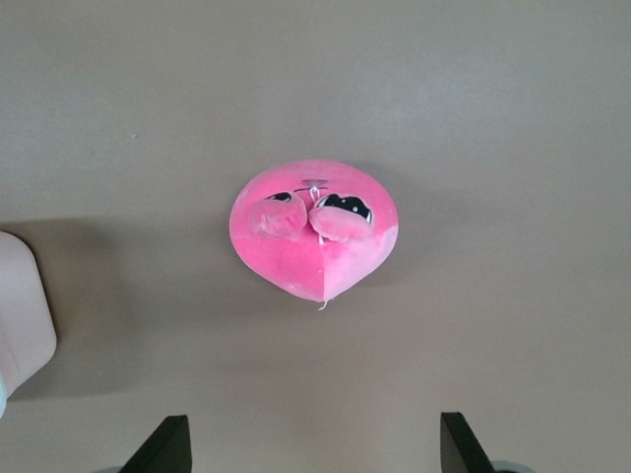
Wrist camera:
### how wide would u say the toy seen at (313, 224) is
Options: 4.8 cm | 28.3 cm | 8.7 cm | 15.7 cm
15.7 cm

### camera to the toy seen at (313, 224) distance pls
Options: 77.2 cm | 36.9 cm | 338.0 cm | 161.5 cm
36.9 cm

